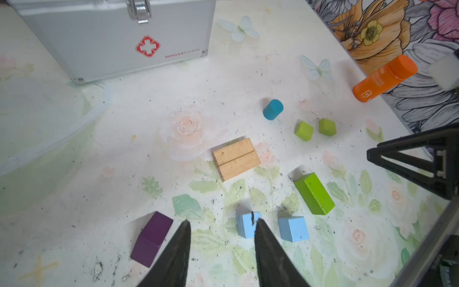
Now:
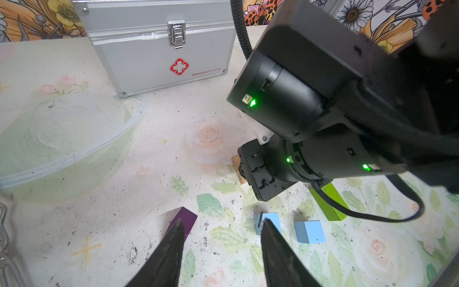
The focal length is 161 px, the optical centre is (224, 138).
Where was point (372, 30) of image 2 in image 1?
[363, 9]
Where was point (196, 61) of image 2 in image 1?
[169, 40]
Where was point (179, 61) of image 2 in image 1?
[147, 39]
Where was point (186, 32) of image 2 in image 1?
[151, 2]
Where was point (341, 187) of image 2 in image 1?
[325, 179]
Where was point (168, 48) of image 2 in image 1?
[130, 23]
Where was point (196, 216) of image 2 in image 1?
[171, 220]
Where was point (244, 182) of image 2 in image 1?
[226, 179]
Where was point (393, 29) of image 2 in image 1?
[385, 8]
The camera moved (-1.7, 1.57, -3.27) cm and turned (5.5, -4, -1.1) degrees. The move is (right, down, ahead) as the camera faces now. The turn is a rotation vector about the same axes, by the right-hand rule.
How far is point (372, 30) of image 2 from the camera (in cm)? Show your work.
Match in image 1: (363, 9)
Lens distortion: small, but non-square pixels can throw off triangulation
Depth ≈ 55.7 cm
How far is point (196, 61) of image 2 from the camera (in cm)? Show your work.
Match in image 1: (169, 40)
Lens distortion: small, but non-square pixels can throw off triangulation
Depth ≈ 34.2 cm
